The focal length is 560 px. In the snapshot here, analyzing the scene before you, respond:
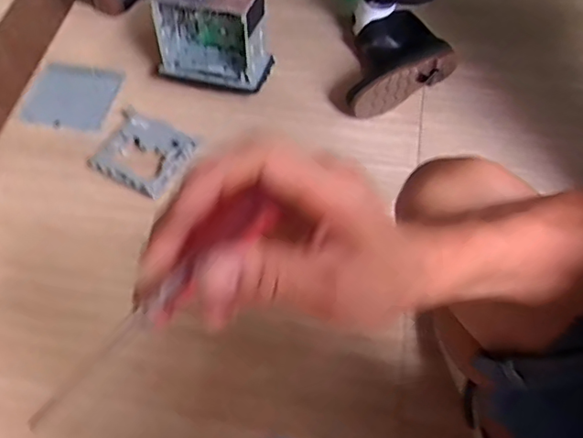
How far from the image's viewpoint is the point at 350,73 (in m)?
1.078

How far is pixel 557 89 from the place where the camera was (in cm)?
114.6

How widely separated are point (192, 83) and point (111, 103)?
0.539 ft

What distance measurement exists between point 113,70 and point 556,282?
3.223 feet

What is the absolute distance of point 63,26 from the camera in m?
1.176

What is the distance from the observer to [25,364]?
834 mm

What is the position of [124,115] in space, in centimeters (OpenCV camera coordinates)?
(-31.3, -19.4, 105.0)

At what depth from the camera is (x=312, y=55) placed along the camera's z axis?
108.3 cm

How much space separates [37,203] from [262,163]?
866 millimetres

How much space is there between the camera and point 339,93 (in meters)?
1.059

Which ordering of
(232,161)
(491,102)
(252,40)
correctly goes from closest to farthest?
(232,161) → (252,40) → (491,102)

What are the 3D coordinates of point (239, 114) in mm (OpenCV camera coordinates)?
(-102, -206, 1089)

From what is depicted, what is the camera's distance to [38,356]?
0.838m

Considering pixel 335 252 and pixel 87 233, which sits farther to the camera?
pixel 87 233

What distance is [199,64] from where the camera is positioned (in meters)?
1.065

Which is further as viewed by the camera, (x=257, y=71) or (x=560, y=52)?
(x=560, y=52)

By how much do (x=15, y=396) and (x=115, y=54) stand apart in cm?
66.0

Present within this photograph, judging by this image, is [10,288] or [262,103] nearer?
[10,288]

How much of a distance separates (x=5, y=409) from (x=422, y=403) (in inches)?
23.22

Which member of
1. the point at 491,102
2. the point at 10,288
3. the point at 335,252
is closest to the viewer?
the point at 335,252

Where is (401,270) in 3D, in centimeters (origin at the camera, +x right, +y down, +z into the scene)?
(5.4, 2.5, 27.5)

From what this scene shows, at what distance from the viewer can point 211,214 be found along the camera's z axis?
0.230m

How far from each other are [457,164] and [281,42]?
724 millimetres
